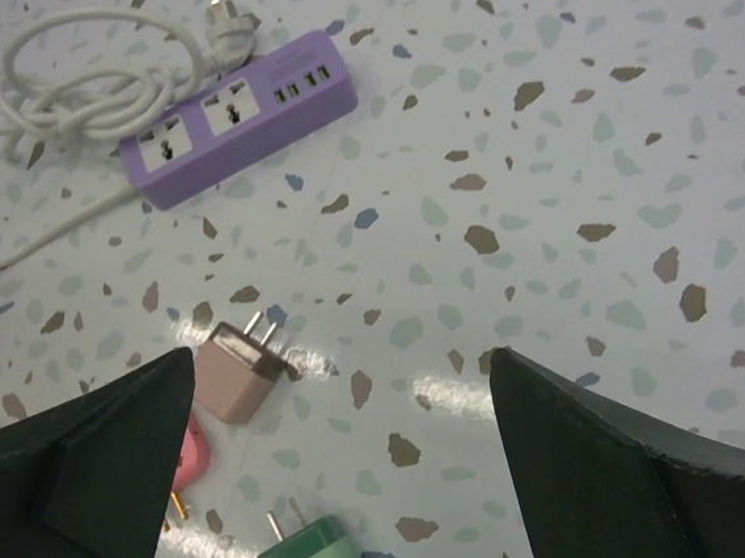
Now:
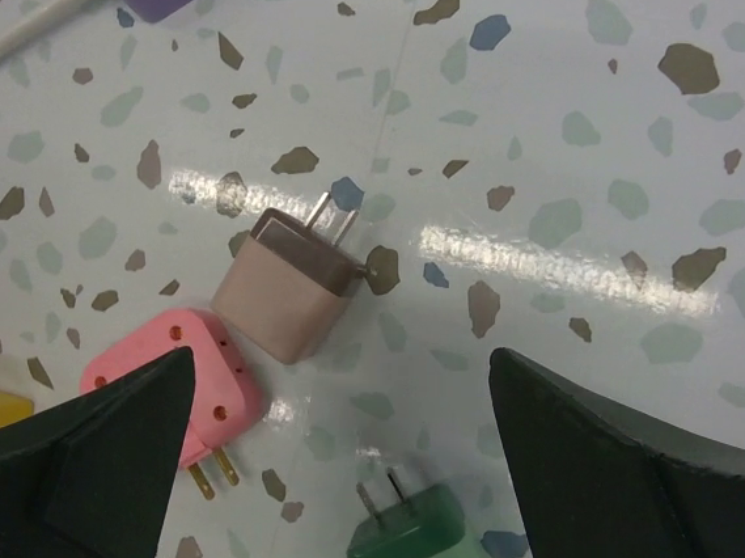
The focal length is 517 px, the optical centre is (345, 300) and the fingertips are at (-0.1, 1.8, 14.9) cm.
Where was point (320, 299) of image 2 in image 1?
[252, 380]
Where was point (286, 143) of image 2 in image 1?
[239, 283]
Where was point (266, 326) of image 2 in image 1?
[215, 397]
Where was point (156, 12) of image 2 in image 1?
[166, 204]
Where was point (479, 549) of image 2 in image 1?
out of view
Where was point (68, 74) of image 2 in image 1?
[106, 240]
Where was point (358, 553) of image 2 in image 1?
out of view
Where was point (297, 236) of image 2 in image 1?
[237, 338]
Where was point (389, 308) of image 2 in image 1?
[300, 390]
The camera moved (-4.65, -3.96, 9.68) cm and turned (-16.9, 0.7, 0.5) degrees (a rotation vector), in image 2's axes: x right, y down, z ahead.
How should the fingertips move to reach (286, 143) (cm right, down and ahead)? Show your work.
Same point in image 1: (239, 283)
Lens distortion: small
Corrected for the turn = (239, 283) rotated by (16.9, -0.7, -0.5) degrees = (225, 125)
Shift in x = 225 - 286 = -61 px
Pixels from centre = 225 - 345 = -120 px
Depth = (focal length · move right - pixels from centre · move ahead) / shift = (517 · (-4.65) - (-120) · 9.68) / (-61) = (-2404.05 - (-1161.6)) / (-61) = -1242.45 / (-61) = 20.4 cm
Right of the camera = (x - centre x) · depth / focal length = (286 - 345) · 20.4 / 517 = -2.3 cm
Down from the camera = (y - centre y) · depth / focal length = (143 - 300) · 20.4 / 517 = -6.2 cm
Offset = (right, down, depth) - fingertips = (-2.3, -6.2, 20.4) - (-0.1, 1.8, 14.9) = (-2.2, -8.0, 5.5) cm
Between the fingers? no
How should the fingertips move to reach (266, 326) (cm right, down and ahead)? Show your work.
Same point in image 1: (215, 397)
Lens distortion: small
Corrected for the turn = (215, 397) rotated by (16.9, -0.7, -0.5) degrees = (210, 244)
Shift in y = 244 - 326 = -82 px
Pixels from centre = 244 - 300 = -56 px
Depth = (focal length · move down - pixels from centre · move ahead) / shift = (517 · (-3.96) - (-56) · 9.68) / (-82) = (-2047.32 - (-542.08)) / (-82) = -1505.24 / (-82) = 18.4 cm
Right of the camera = (x - centre x) · depth / focal length = (266 - 345) · 18.4 / 517 = -2.8 cm
Down from the camera = (y - centre y) · depth / focal length = (326 - 300) · 18.4 / 517 = 0.9 cm
Offset = (right, down, depth) - fingertips = (-2.8, 0.9, 18.4) - (-0.1, 1.8, 14.9) = (-2.7, -0.9, 3.5) cm
Between the fingers? no
